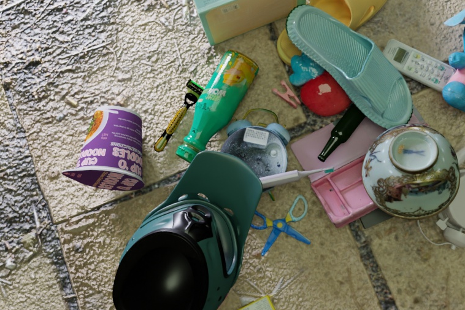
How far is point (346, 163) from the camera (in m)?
0.96
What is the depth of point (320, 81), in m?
0.96
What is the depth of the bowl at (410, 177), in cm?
89.0
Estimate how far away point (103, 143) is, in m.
0.91
